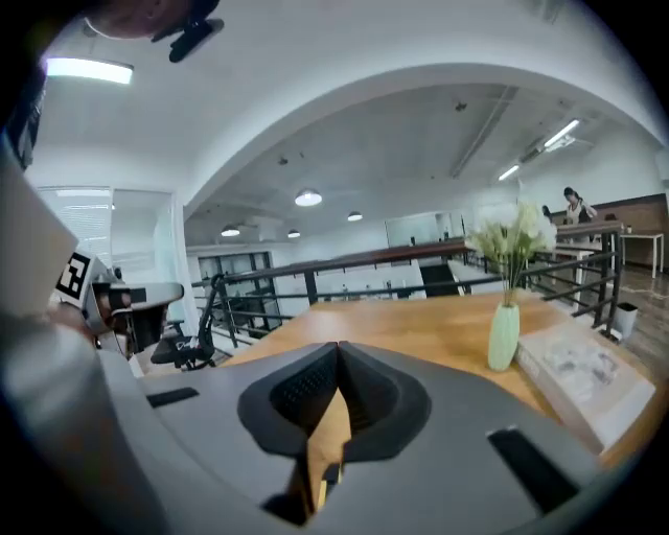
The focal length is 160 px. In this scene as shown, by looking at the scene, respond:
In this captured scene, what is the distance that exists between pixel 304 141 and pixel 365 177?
8.956 ft

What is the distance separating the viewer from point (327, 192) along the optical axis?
566.6cm

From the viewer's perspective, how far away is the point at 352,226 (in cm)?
711.3

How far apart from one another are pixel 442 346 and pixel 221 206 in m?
6.162

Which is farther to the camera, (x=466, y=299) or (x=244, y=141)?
(x=244, y=141)

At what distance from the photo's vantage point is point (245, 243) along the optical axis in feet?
17.977

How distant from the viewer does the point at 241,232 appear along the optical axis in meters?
4.726

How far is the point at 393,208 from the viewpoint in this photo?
6.140m

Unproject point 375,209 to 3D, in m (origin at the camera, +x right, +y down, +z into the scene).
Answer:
(1.667, -2.393, 6.372)

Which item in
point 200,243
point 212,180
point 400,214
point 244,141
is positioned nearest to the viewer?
point 244,141

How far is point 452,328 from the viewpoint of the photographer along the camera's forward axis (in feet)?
1.302

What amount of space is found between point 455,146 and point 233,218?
738.5 cm

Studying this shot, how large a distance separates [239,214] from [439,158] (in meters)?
6.990

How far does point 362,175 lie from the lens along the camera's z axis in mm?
4766

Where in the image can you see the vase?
(505, 338)

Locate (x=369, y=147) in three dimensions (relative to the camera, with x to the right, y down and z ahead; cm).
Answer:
(83.7, -298.7, 340.8)

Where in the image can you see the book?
(585, 377)

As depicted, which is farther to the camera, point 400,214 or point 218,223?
point 400,214

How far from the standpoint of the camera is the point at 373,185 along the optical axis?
569.0cm
